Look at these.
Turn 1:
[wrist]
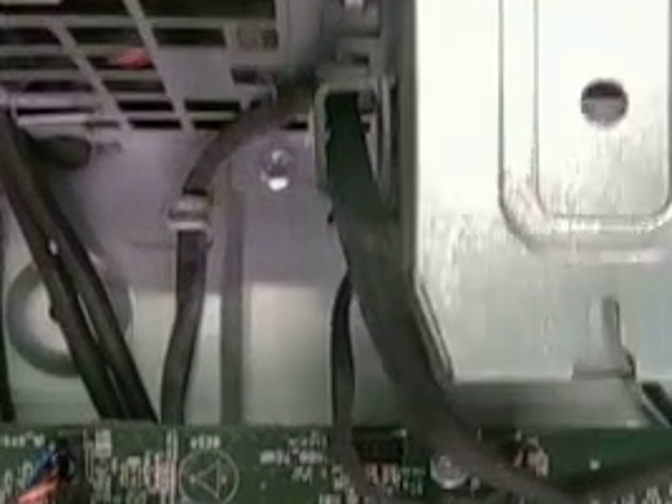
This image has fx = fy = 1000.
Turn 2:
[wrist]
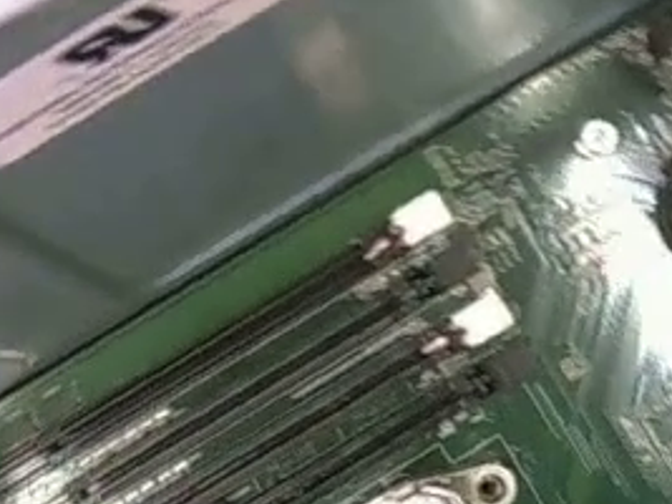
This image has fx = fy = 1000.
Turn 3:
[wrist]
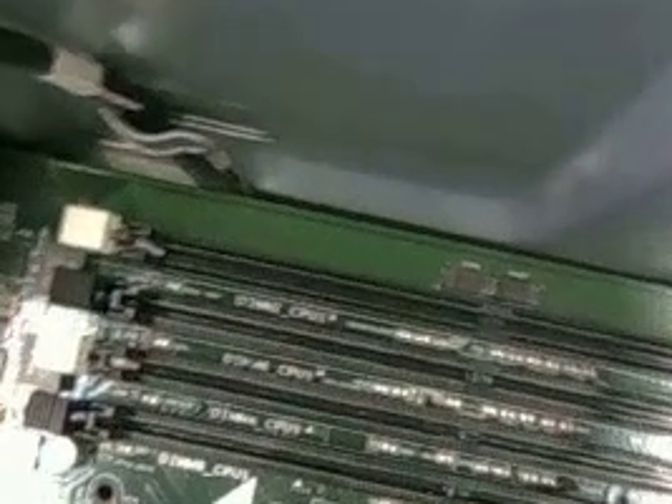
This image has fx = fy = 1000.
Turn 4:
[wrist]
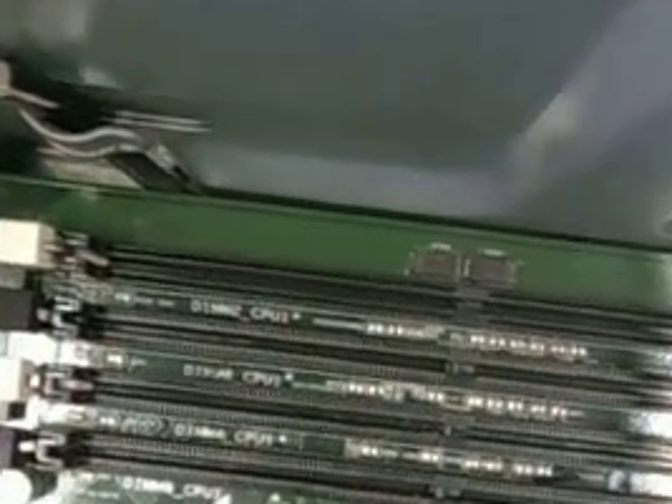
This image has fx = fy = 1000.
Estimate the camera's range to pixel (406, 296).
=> Roughly 16.7 cm
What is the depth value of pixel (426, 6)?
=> Roughly 9.9 cm
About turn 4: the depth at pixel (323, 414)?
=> Roughly 16.4 cm
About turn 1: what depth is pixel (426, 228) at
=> Roughly 13.1 cm
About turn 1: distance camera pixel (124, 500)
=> Roughly 20.5 cm
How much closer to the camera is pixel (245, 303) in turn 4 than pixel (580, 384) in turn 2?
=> 2.7 cm
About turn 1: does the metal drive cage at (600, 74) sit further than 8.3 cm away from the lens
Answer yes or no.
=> Yes
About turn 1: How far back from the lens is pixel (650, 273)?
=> Roughly 13.0 cm
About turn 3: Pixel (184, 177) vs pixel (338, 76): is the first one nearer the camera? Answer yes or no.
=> No
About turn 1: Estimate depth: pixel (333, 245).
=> Roughly 22.7 cm
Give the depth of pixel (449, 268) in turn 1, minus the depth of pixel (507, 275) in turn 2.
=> -6.5 cm
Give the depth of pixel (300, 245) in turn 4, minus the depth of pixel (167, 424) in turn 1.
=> -4.1 cm
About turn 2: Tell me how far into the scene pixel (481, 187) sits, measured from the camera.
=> Roughly 19.7 cm
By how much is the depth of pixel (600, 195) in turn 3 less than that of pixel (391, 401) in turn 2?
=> 4.4 cm
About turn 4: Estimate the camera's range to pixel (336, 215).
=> Roughly 16.9 cm
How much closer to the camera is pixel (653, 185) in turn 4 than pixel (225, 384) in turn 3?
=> 3.9 cm
